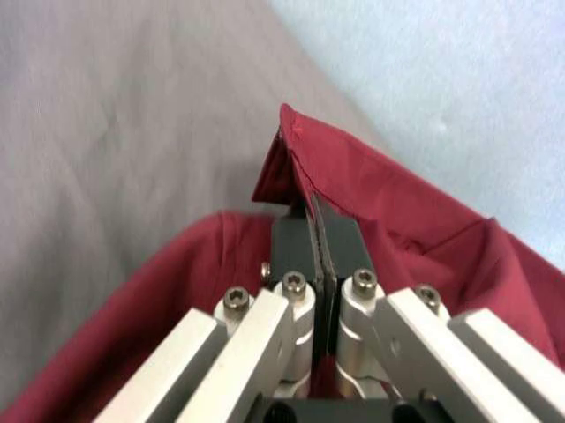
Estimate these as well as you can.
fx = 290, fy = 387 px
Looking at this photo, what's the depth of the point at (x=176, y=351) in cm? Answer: 6.9 centimetres, roughly.
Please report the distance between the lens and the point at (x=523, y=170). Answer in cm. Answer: 42.7 centimetres from the camera.
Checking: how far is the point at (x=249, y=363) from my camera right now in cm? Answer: Looks like 6.5 centimetres.
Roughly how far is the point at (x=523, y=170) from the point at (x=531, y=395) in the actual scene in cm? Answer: Best guess: 48.7 centimetres.
